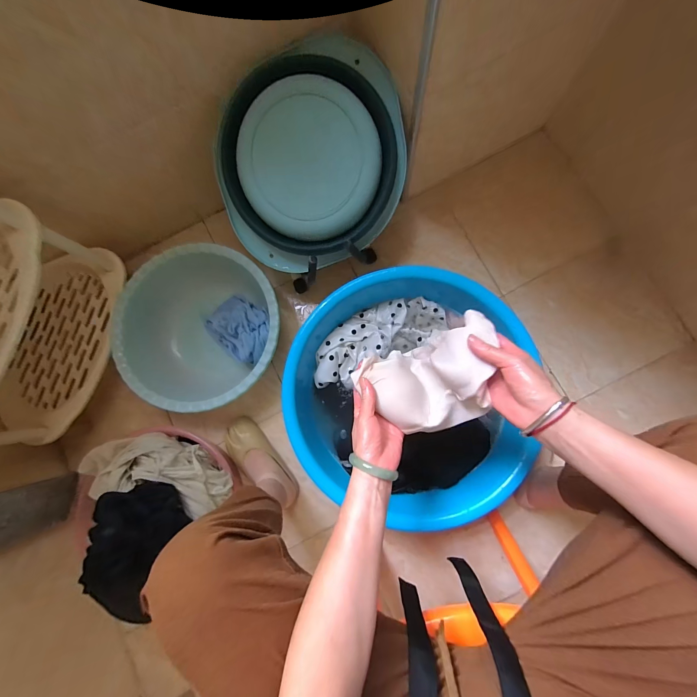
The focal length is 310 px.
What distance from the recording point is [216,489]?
1.912 feet

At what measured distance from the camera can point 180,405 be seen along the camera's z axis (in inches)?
26.15

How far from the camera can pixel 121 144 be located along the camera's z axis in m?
0.620

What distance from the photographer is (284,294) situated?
0.811m

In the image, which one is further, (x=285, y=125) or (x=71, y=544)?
(x=71, y=544)

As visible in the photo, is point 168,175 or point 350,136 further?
point 168,175

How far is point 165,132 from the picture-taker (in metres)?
0.644

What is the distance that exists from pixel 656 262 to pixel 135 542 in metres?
1.155

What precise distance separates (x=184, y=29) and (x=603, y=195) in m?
0.920

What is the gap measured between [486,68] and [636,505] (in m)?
0.656

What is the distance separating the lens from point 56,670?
57.7 cm

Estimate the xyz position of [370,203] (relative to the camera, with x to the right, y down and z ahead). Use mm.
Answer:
(44, -287, 610)

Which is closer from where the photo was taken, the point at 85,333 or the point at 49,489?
the point at 49,489

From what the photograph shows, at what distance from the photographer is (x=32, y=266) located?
53.2cm

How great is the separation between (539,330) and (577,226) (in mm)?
251

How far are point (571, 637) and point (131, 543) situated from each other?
0.630 meters

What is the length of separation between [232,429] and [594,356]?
87.4 centimetres

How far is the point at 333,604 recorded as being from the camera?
0.302m

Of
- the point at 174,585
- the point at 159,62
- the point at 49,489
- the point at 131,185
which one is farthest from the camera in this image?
the point at 131,185

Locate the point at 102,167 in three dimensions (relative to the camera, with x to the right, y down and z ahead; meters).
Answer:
(-0.513, -0.379, 0.643)

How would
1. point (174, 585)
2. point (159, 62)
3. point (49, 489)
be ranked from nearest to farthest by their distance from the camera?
point (174, 585)
point (159, 62)
point (49, 489)

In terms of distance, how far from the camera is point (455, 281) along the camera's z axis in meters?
0.601

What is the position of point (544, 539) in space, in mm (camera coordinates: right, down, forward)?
(429, 420, 674)
